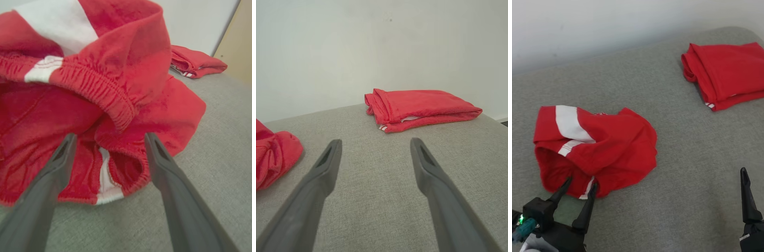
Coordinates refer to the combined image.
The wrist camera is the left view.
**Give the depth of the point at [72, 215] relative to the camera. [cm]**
~12.1 cm

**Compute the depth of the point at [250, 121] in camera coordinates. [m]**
~0.341 m

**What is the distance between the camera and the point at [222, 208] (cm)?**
~17.1 cm

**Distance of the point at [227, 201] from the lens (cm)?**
~18.1 cm

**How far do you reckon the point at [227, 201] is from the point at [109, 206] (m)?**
~0.127 m

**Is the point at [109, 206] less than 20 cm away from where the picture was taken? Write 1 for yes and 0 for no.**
1

